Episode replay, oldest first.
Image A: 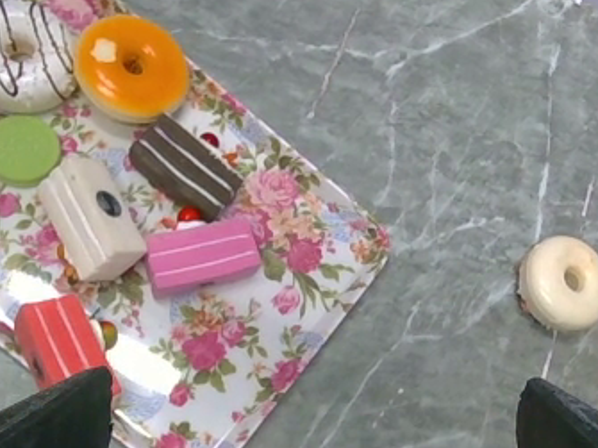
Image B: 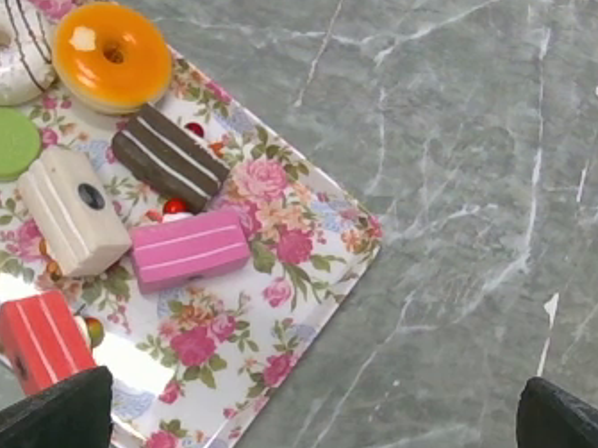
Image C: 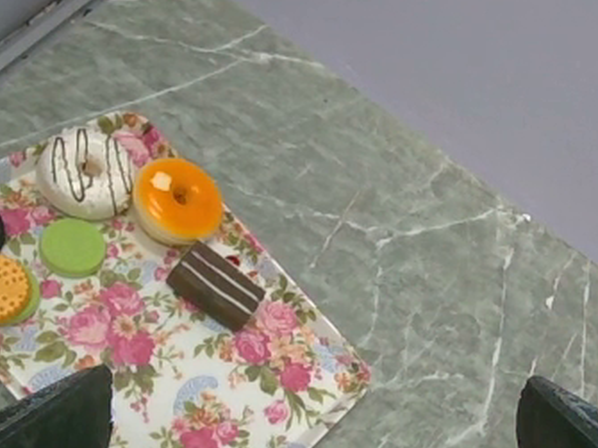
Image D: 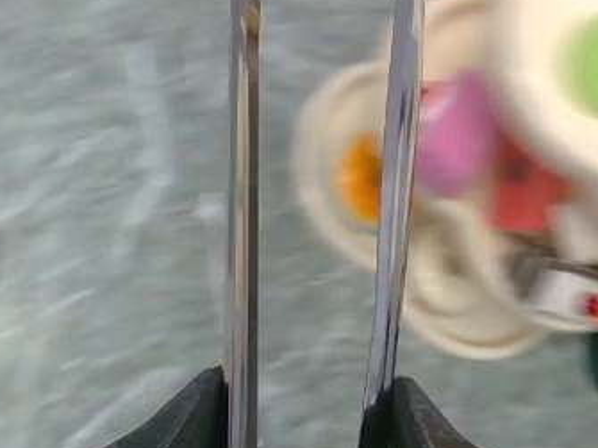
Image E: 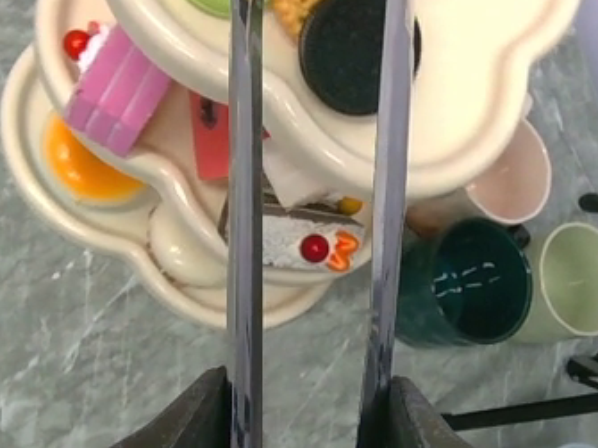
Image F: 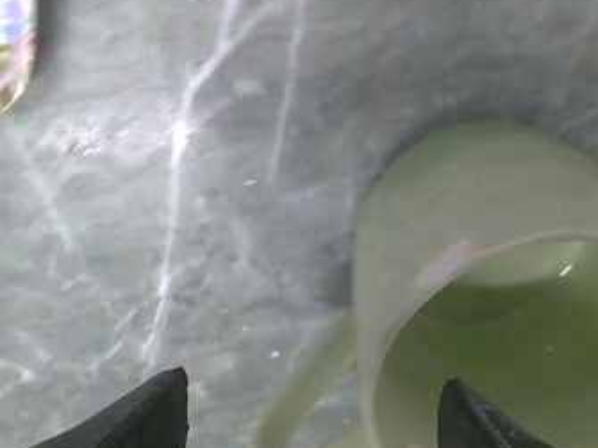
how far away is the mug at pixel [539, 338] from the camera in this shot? As far as I can tell, the mug at pixel [539, 338] is 226 millimetres from the camera.
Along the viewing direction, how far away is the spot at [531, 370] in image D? The camera is separated from the spot at [531, 370] in image D by 529 millimetres.
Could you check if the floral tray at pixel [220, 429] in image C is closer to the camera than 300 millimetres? Nope.
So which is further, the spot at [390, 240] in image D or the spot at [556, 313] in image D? Of the spot at [390, 240] in image D and the spot at [556, 313] in image D, the camera is farther from the spot at [556, 313] in image D.
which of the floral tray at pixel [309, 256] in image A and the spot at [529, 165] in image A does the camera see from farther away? Of the pair the floral tray at pixel [309, 256] in image A and the spot at [529, 165] in image A, the one farther out is the spot at [529, 165] in image A.
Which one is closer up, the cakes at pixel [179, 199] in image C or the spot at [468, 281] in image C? Between the cakes at pixel [179, 199] in image C and the spot at [468, 281] in image C, the one more in the foreground is the cakes at pixel [179, 199] in image C.
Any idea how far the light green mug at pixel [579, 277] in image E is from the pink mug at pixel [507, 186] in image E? The 3D distance between the light green mug at pixel [579, 277] in image E and the pink mug at pixel [507, 186] in image E comes to 95 millimetres.
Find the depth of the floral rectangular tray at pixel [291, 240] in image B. The distance between the camera and the floral rectangular tray at pixel [291, 240] in image B comes out to 459 millimetres.
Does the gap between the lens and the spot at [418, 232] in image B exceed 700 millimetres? Nope.
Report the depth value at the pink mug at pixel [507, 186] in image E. The distance between the camera and the pink mug at pixel [507, 186] in image E comes out to 539 millimetres.
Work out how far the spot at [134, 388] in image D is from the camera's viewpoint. The spot at [134, 388] in image D lies at roughly 447 millimetres from the camera.
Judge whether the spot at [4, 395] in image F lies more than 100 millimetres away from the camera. Yep.
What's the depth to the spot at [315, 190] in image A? The depth of the spot at [315, 190] in image A is 483 millimetres.
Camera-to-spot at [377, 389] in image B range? The distance from the camera to the spot at [377, 389] in image B is 442 millimetres.
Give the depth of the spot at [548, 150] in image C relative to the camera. The depth at the spot at [548, 150] in image C is 688 millimetres.
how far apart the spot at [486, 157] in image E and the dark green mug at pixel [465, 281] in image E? The Euclidean distance from the spot at [486, 157] in image E to the dark green mug at pixel [465, 281] in image E measures 268 millimetres.
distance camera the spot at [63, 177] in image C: The camera is separated from the spot at [63, 177] in image C by 503 millimetres.
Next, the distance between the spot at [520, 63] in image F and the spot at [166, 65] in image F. The spot at [520, 63] in image F and the spot at [166, 65] in image F are 105 millimetres apart.
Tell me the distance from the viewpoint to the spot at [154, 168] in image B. The depth at the spot at [154, 168] in image B is 429 millimetres.
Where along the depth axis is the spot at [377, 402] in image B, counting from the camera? The camera sees the spot at [377, 402] in image B at a depth of 439 millimetres.
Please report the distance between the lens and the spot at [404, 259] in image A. In camera coordinates, the spot at [404, 259] in image A has a depth of 488 millimetres.
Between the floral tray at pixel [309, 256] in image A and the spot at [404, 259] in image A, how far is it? The distance of the spot at [404, 259] in image A from the floral tray at pixel [309, 256] in image A is about 69 millimetres.
